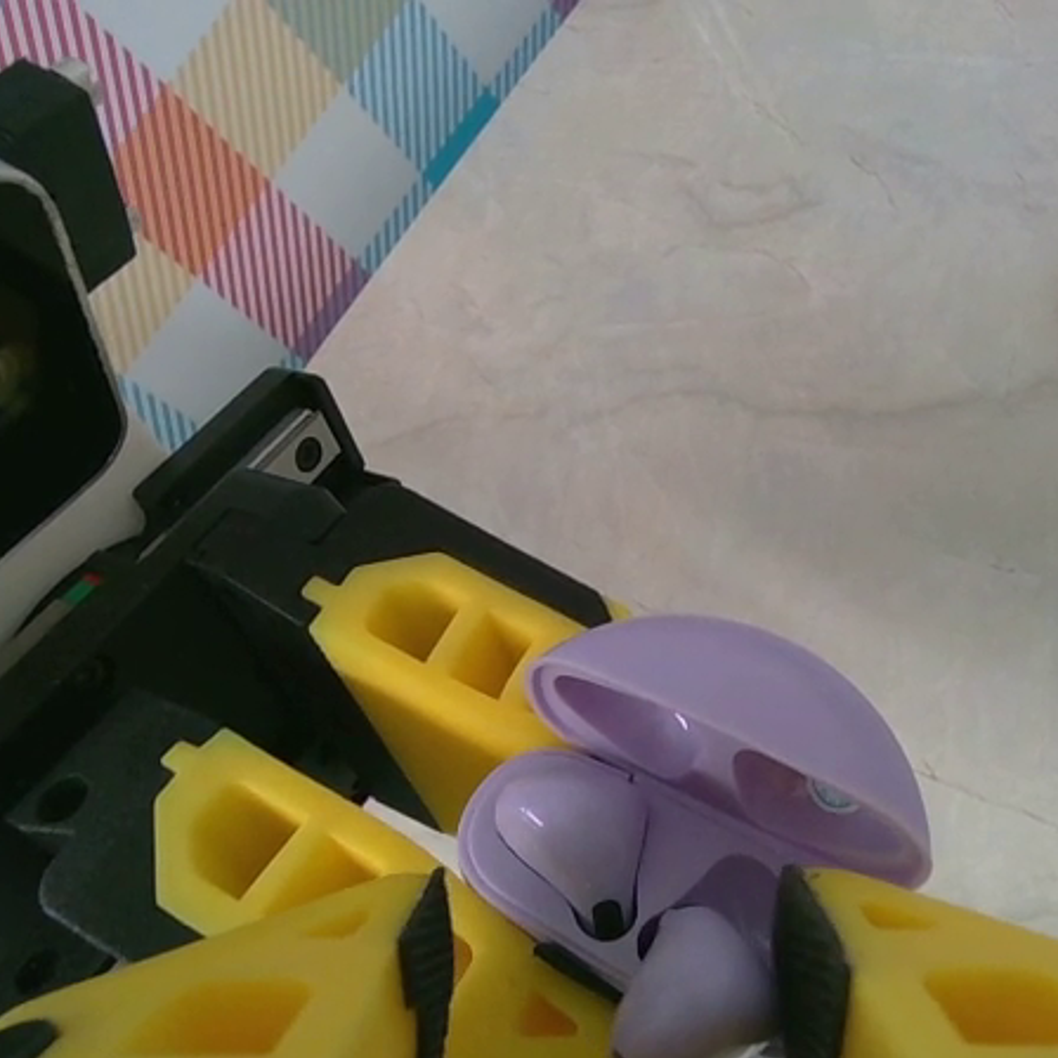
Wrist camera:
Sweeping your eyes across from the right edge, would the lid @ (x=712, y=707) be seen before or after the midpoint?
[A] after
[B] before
B
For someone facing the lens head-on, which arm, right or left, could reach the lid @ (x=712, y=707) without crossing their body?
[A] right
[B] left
B
